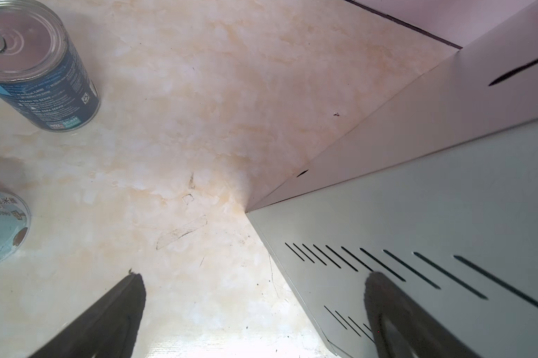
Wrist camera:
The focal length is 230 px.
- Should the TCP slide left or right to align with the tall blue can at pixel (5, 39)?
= left
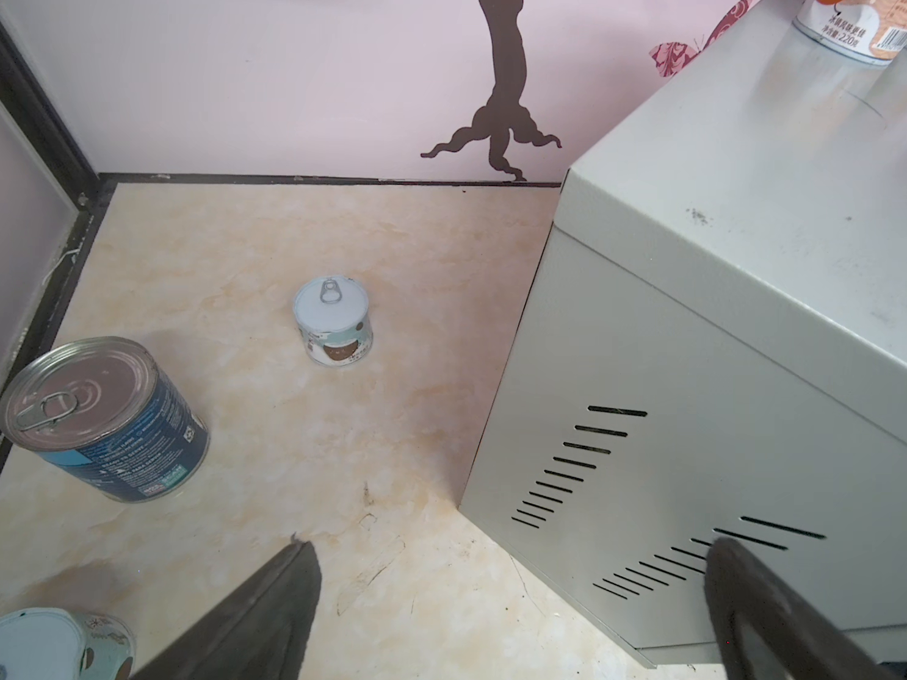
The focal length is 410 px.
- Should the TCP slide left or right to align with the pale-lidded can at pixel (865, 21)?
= right
